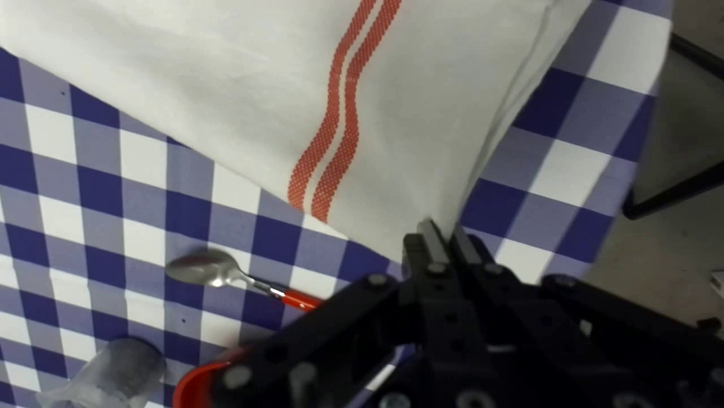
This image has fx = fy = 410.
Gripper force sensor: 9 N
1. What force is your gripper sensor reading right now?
9 N
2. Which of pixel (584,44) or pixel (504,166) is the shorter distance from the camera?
Pixel (584,44).
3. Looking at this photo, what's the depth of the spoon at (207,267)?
38.3 cm.
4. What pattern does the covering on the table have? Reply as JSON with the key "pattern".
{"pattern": "checkered"}
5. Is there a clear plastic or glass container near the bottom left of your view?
Yes, there is.
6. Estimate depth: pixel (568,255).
33.9 cm.
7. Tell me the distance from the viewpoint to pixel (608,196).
31.2 cm.
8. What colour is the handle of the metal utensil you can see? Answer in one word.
Red
